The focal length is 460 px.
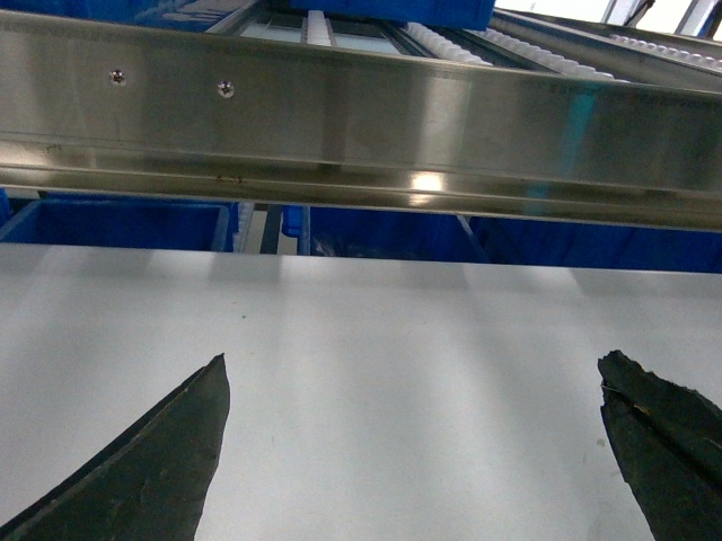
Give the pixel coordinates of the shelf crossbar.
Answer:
[361, 113]

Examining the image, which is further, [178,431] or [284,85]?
[284,85]

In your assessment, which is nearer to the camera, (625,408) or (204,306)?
(625,408)

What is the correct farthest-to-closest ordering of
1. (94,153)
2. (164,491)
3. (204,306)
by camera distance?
(204,306) > (94,153) > (164,491)

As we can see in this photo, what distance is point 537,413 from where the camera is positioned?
1.027ft

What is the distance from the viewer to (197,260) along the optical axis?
376 millimetres

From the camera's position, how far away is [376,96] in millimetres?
269

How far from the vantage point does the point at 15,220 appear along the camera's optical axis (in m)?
0.801

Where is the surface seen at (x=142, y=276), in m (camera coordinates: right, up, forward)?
(-0.180, 0.003, 0.356)

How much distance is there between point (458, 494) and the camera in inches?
10.41

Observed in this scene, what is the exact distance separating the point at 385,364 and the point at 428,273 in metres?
0.110

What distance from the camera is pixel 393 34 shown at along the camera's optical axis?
67.2 cm

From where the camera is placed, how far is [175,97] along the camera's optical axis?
25.7 centimetres

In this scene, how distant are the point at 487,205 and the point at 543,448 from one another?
6.77 inches

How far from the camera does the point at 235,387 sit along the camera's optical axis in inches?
11.61

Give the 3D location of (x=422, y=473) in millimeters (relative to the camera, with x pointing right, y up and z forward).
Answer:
(30, -115, 270)

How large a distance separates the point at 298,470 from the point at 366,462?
4.0 cm

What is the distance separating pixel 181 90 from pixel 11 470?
0.226 m
